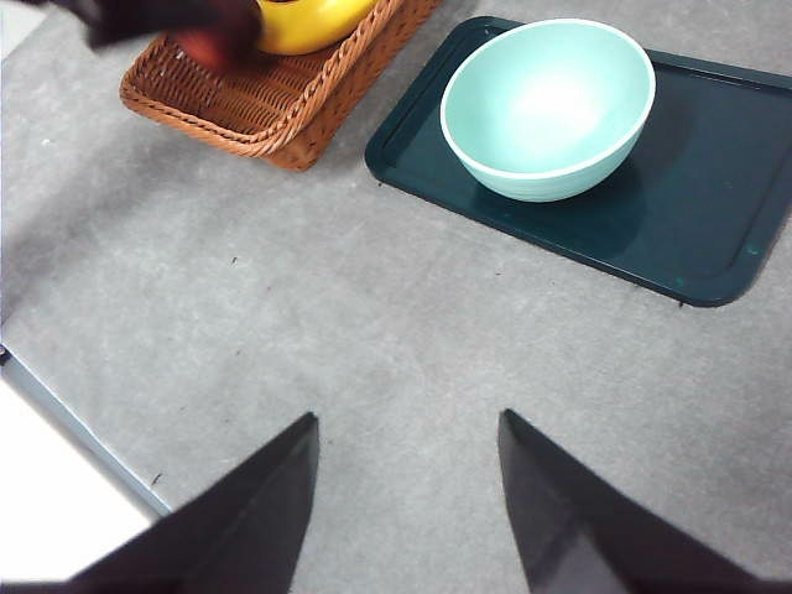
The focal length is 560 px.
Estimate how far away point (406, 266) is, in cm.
36.8
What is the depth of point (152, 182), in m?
0.481
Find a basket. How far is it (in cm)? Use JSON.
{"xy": [262, 111], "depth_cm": 46.9}
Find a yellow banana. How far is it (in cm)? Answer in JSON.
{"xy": [298, 27], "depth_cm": 44.5}
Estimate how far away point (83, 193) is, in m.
0.502
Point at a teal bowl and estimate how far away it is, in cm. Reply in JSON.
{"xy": [546, 108], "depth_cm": 37.5}
